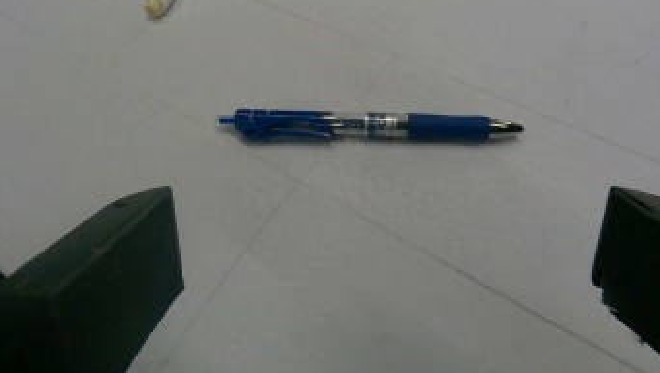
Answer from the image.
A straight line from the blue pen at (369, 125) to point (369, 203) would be 39 mm long.
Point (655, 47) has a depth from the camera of 218 mm.
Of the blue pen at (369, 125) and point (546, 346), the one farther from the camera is the blue pen at (369, 125).
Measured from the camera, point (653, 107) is 201 mm away.
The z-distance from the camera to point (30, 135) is 236 mm.
